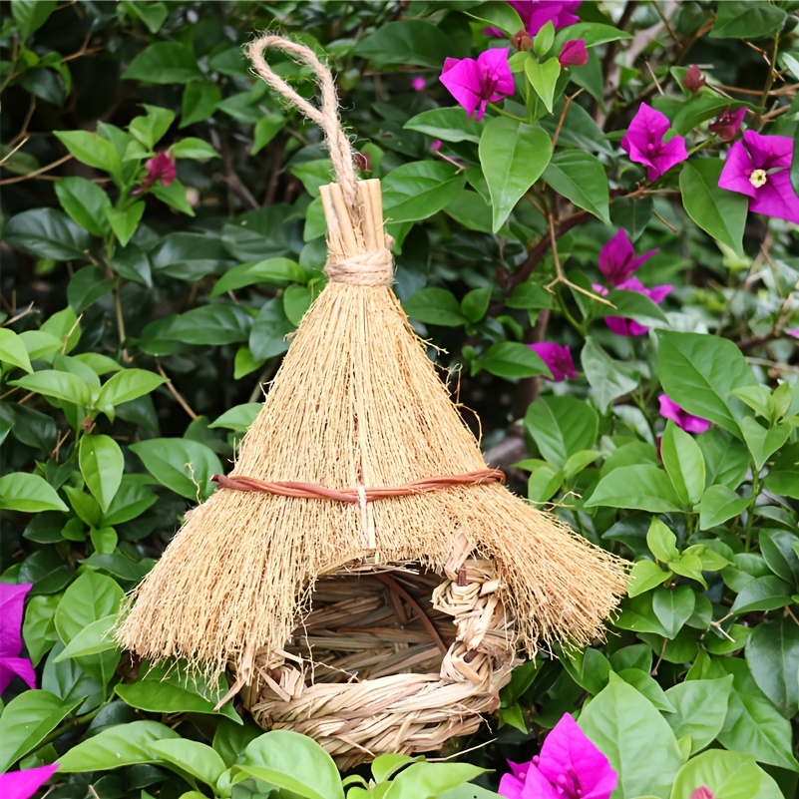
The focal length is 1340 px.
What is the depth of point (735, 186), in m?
0.689
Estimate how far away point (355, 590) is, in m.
0.708
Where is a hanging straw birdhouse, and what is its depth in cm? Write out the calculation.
Location: (362, 524)
Opposite edges: (307, 50), (387, 748)
Size in the image = sqrt((387 - 307)**2 + (748 - 50)**2) = 703 px
Physical size ~ 31.0 cm
Distance from the camera = focal length * physical size / size in the image = 1340 * 31.0 / 703 = 59.1 cm
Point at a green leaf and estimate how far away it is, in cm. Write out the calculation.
Location: (174, 694)
Opposite edges: (116, 685), (231, 705)
Size in the image = sqrt((231 - 116)**2 + (705 - 685)**2) = 117 px
Physical size ~ 5.2 cm
Distance from the camera = focal length * physical size / size in the image = 1340 * 5.2 / 117 = 59.6 cm
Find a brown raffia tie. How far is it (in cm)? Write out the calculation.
Location: (359, 491)
Opposite edges: (213, 481), (503, 481)
Size in the image = 503 - 213 = 290 px
Physical size ~ 12.5 cm
Distance from the camera = focal length * physical size / size in the image = 1340 * 12.5 / 290 = 57.8 cm
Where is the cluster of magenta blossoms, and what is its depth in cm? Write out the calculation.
Location: (562, 768)
Opposite edges: (500, 782), (606, 759)
Size in the image = sqrt((606 - 500)**2 + (782 - 759)**2) = 108 px
Physical size ~ 4.5 cm
Distance from the camera = focal length * physical size / size in the image = 1340 * 4.5 / 108 = 55.8 cm
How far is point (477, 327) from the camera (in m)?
0.798
